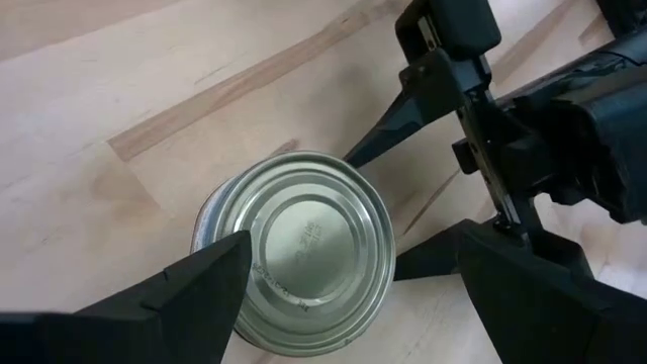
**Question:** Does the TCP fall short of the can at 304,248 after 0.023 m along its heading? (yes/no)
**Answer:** No.

